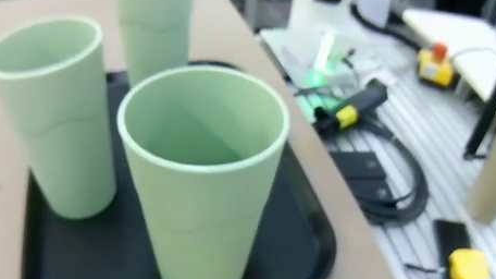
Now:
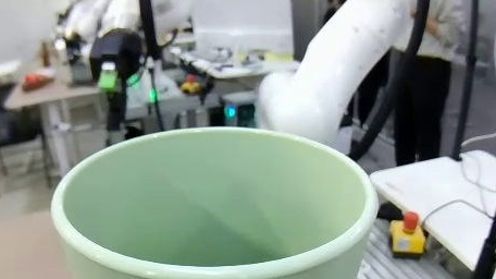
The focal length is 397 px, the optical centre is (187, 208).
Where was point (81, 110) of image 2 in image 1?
out of view
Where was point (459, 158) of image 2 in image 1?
[495, 26]
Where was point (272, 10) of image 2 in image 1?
out of view
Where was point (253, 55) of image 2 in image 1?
out of view
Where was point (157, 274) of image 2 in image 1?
moved
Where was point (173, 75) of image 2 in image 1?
out of view
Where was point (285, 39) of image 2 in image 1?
out of view
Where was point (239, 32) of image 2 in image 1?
out of view
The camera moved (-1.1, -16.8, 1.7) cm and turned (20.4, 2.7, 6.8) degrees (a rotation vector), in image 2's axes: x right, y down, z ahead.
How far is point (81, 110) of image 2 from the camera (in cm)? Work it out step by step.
In image 1: out of view, so can't triangulate
Depth ≈ 340.5 cm
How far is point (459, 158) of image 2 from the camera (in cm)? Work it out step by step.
In image 1: (495, 26)
Lens distortion: too large to triangulate
Depth ≈ 107.0 cm
